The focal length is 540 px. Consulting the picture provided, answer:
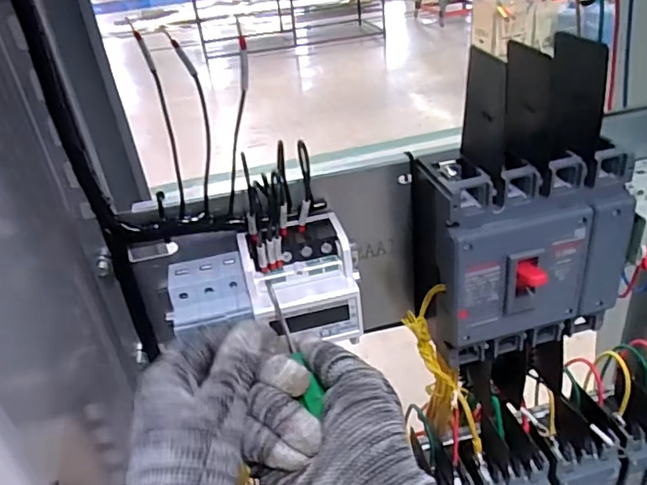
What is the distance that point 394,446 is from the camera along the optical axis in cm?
25.5

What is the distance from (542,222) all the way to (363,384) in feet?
0.619

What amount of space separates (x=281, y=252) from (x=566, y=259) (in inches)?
8.27

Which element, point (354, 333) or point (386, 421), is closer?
point (386, 421)

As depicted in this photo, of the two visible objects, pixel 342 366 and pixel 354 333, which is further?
pixel 354 333

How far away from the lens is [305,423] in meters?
0.276

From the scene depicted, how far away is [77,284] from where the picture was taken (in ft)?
1.362

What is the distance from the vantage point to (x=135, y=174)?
0.518m

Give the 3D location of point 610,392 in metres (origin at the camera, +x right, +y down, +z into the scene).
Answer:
(0.328, 0.172, 0.607)

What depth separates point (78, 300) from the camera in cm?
41.7

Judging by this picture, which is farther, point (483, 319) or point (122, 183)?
point (122, 183)

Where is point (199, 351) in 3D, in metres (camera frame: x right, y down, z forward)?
(-0.071, 0.063, 0.314)

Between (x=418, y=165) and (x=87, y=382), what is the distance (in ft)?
1.001

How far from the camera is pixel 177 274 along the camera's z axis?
388 millimetres

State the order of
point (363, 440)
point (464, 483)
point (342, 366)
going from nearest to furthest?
point (363, 440), point (342, 366), point (464, 483)

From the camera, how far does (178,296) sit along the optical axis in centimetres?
37.4

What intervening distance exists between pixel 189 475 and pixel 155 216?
193mm

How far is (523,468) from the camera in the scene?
55.8 cm

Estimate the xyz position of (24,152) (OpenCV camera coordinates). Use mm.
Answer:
(-203, -61, 374)

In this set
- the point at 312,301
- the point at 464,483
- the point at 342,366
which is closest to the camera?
the point at 342,366

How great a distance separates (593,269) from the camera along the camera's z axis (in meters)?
0.404

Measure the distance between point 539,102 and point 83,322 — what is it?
0.375 m

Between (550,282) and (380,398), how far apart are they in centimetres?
19.9
